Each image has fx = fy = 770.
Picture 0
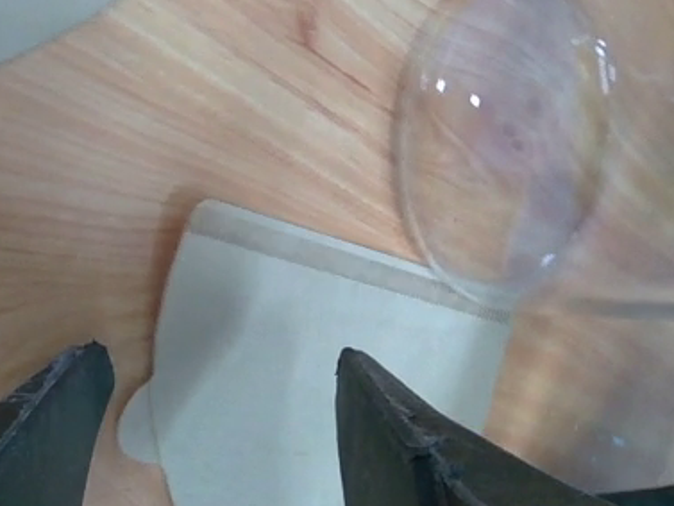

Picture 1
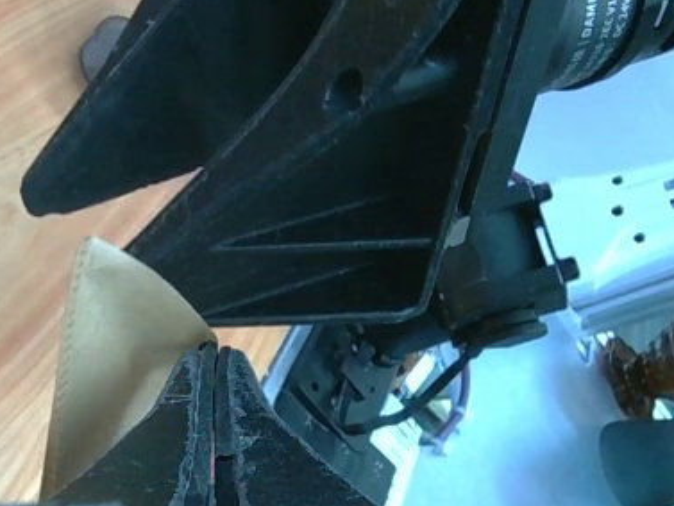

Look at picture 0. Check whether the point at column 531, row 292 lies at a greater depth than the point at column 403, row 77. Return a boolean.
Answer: True
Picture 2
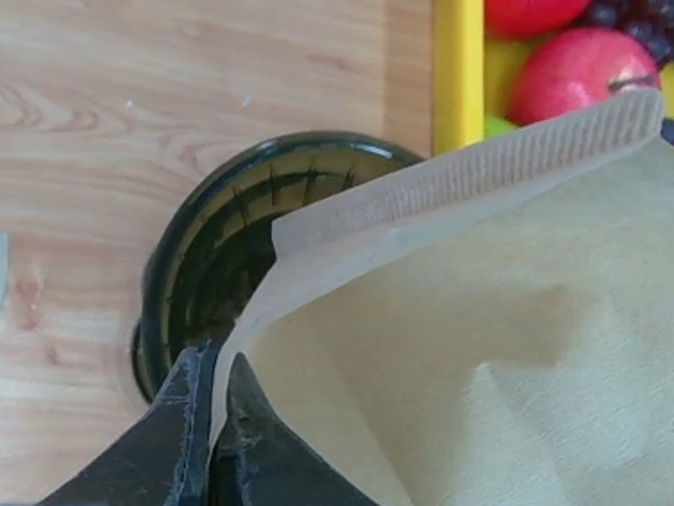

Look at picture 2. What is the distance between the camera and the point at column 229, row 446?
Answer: About 3.7 inches.
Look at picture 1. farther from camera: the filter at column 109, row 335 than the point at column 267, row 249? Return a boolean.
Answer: False
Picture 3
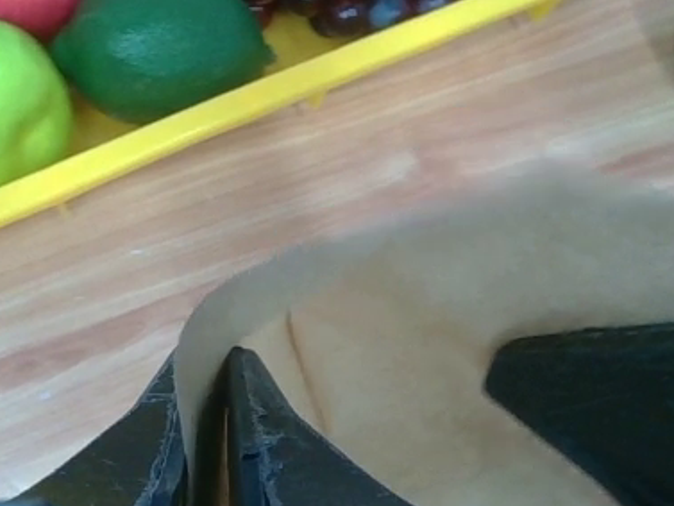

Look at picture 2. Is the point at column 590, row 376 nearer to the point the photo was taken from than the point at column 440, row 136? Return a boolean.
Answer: True
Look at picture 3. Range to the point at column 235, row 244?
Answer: That's 13.9 inches.
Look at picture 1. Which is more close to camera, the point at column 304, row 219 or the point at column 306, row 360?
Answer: Going with the point at column 304, row 219.
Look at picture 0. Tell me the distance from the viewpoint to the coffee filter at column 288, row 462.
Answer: It's roughly 7.3 inches from the lens.
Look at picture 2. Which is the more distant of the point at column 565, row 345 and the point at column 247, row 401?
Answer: That would be the point at column 565, row 345.
